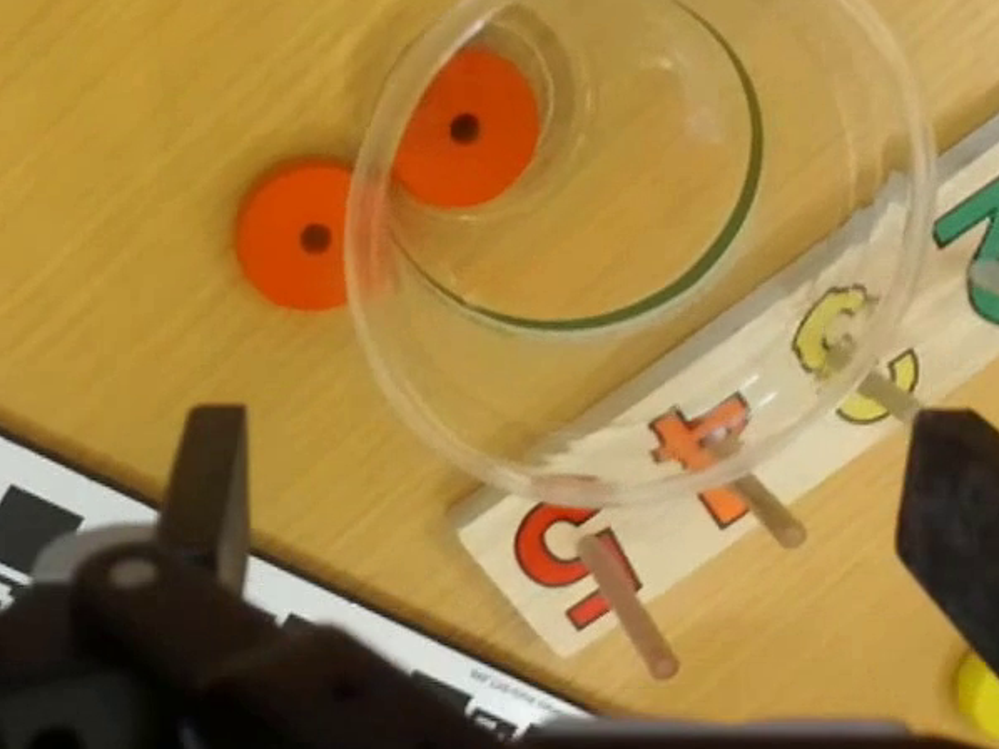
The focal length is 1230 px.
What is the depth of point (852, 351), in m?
0.315
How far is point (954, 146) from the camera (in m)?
0.313
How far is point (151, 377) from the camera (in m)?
0.300
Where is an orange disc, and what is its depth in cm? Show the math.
Location: (288, 234)
Opposite edges: (288, 306), (294, 162)
Span in pixels = sqrt((294 - 288)^2 + (306 - 162)^2) = 144 px
Real span ≈ 3.4 cm
Depth = focal length * real span / span in pixels = 1230 * 3.4 / 144 = 29.0 cm
